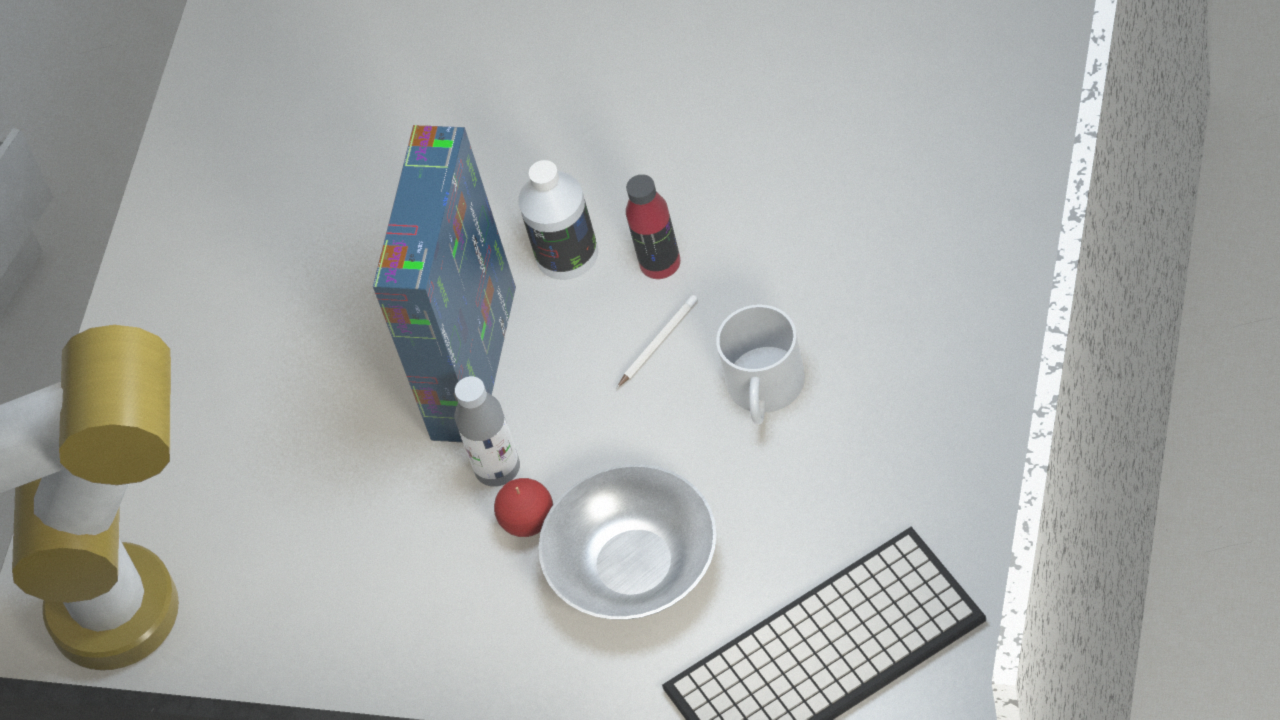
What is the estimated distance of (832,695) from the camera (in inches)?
135.87

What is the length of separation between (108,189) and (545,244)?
1.211m

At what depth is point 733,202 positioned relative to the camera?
3823mm

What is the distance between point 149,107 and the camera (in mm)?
4853

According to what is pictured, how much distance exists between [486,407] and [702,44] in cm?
59.8

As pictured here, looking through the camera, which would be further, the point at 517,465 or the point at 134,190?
the point at 134,190

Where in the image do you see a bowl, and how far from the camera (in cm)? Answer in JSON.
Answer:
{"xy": [627, 541], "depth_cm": 360.1}

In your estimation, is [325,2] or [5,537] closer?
[325,2]

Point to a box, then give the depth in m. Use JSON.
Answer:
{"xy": [443, 275], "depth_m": 3.524}

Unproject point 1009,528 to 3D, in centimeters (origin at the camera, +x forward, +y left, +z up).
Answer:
(354.4, -37.2, -16.9)

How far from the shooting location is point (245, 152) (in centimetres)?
396.7

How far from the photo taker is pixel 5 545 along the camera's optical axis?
4.486 metres

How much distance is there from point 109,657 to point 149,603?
6.9 cm

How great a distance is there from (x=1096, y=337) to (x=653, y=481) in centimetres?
48.5

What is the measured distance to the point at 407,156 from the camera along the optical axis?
140.14 inches

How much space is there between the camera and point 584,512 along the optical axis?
11.834 ft

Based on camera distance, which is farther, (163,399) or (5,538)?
(5,538)

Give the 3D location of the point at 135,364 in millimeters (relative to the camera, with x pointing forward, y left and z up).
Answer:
(3308, 474, -4)

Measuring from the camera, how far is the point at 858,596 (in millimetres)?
3508
